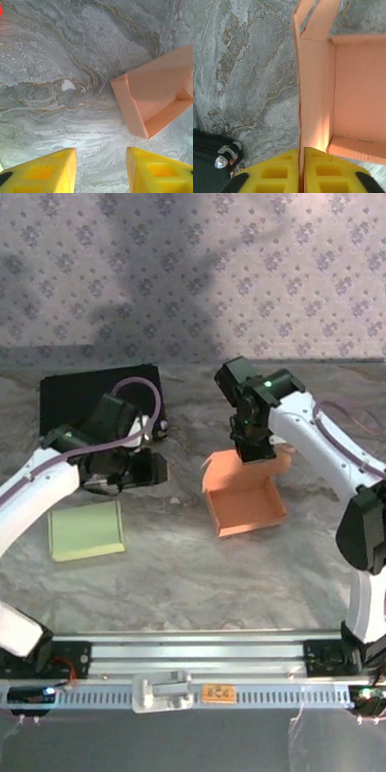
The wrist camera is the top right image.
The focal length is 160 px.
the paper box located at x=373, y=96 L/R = Right
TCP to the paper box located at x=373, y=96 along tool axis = 12.0cm
